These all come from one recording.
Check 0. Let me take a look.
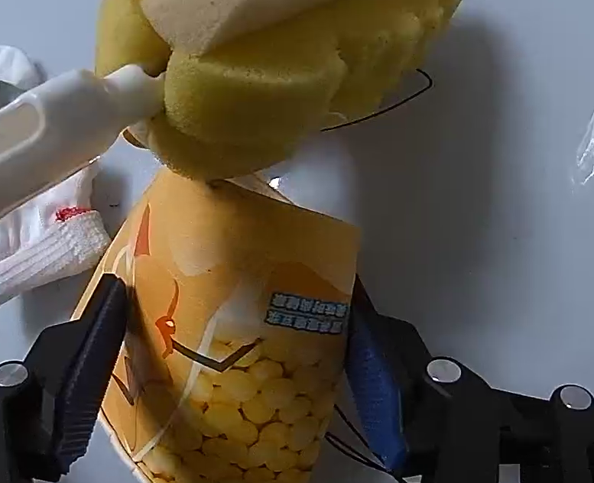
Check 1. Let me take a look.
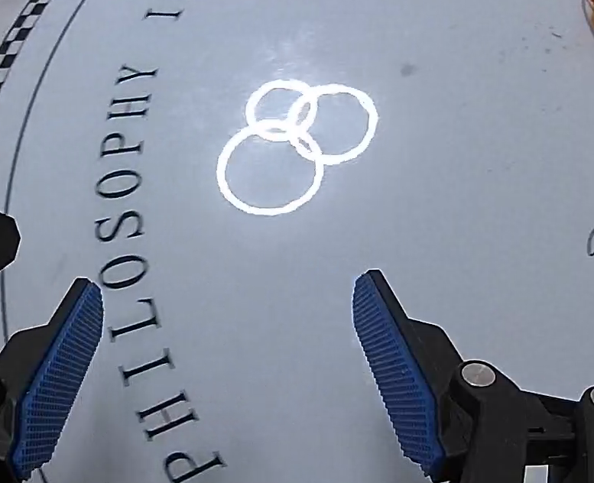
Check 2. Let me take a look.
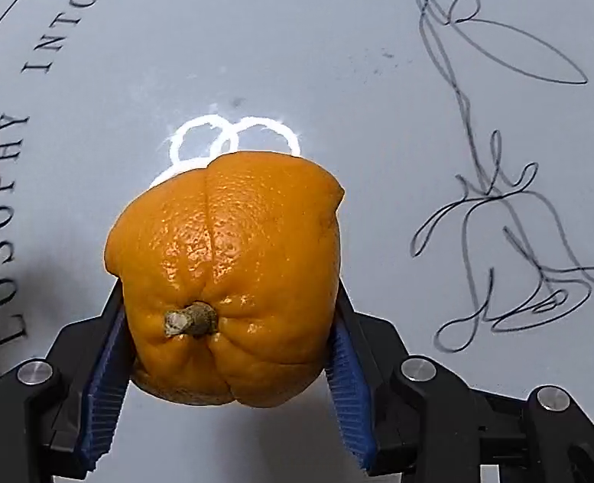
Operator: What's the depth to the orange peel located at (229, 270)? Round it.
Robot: That's 4 inches.
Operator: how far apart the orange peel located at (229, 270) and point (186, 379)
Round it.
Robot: About 1 inch, straight-line.
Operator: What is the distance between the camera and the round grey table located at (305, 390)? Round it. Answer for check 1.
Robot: I'd say 7 inches.
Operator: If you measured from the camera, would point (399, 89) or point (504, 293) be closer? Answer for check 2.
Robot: Should be point (504, 293).
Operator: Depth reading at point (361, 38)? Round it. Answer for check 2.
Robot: 10 inches from the camera.
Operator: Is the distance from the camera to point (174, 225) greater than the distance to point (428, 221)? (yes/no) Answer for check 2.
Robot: No.
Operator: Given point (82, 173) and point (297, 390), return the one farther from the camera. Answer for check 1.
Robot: It would be point (82, 173).
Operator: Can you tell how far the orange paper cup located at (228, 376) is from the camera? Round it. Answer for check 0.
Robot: About 4 inches from the camera.
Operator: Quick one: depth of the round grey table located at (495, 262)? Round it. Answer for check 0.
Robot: The round grey table located at (495, 262) sits about 5 inches away.
